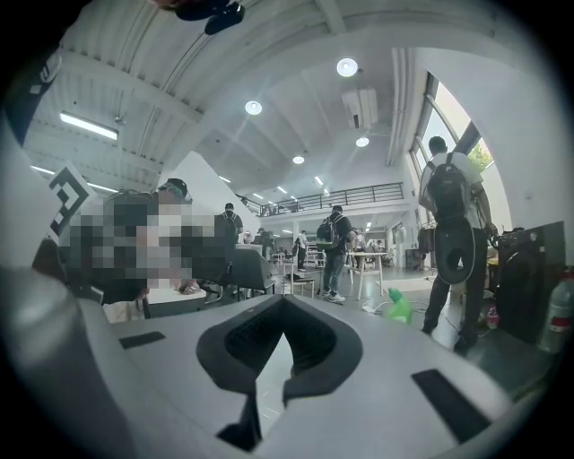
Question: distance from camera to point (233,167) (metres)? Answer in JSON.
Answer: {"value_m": 7.089}

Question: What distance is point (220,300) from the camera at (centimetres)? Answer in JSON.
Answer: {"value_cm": 175.7}

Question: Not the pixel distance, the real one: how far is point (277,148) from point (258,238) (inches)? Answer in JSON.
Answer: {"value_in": 196.8}

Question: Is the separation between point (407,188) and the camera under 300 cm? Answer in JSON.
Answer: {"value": false}

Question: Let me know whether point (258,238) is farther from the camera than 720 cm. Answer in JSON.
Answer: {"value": false}

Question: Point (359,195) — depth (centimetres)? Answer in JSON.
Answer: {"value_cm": 553.7}

